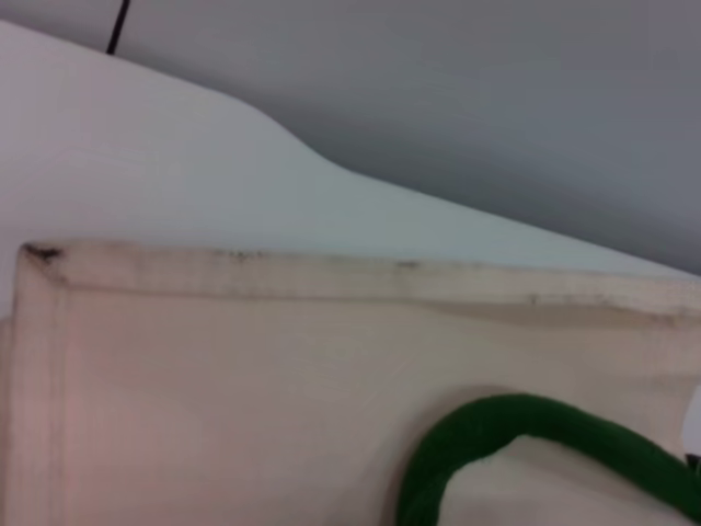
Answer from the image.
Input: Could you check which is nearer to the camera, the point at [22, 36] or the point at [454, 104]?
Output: The point at [22, 36].
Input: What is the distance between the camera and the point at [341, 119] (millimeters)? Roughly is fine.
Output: Approx. 330 millimeters.
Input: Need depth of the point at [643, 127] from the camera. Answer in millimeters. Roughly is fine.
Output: Approx. 377 millimeters.
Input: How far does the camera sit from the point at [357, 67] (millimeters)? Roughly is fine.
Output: Approx. 312 millimeters.
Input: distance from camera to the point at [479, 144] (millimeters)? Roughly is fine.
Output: Approx. 360 millimeters.
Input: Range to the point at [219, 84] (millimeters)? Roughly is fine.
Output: Approx. 304 millimeters.
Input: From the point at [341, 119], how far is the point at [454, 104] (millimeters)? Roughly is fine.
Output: Approx. 59 millimeters.
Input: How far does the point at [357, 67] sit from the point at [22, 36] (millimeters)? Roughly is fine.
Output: Approx. 142 millimeters.
